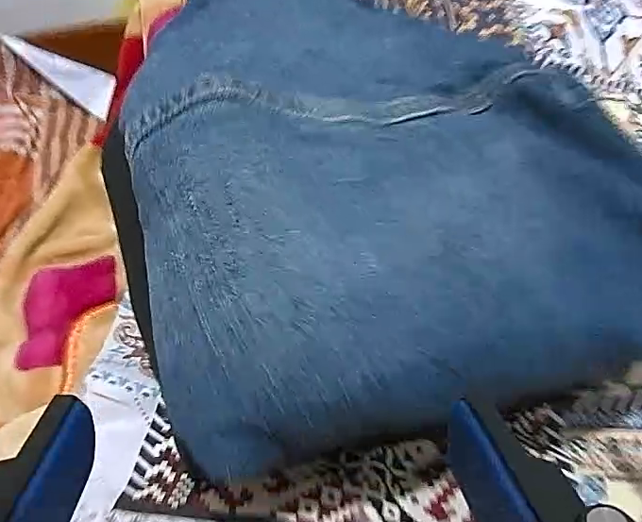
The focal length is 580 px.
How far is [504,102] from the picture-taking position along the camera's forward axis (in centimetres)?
24.9

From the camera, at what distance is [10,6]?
1170mm

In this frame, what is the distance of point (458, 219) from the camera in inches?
7.63

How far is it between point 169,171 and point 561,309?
0.460 ft

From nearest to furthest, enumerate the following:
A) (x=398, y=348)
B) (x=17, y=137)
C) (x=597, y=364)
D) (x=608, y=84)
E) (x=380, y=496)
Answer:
(x=398, y=348) → (x=597, y=364) → (x=380, y=496) → (x=608, y=84) → (x=17, y=137)

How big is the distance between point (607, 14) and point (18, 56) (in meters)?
0.718

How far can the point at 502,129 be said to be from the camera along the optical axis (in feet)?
0.774

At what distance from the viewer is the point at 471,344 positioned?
0.561 feet

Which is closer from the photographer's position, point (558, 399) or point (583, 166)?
point (583, 166)

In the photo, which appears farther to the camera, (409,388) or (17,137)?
(17,137)

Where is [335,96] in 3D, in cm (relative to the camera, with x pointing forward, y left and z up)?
(23.2, -0.7, 6.7)

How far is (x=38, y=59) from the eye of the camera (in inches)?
26.25

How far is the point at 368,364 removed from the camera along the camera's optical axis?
0.162m

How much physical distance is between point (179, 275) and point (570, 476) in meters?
0.217

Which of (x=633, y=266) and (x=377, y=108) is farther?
(x=377, y=108)

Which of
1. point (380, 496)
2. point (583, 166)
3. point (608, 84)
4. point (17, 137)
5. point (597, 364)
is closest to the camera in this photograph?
point (597, 364)

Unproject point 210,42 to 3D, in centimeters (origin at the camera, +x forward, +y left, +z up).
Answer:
(23.9, 4.8, 9.7)

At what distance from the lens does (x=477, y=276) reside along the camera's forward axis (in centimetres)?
18.0

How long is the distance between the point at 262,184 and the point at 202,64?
73 mm

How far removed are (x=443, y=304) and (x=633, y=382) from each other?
193mm

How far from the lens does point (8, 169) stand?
0.622m

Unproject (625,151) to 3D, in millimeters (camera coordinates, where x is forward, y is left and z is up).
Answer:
(233, -139, 49)

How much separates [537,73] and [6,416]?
37.4cm
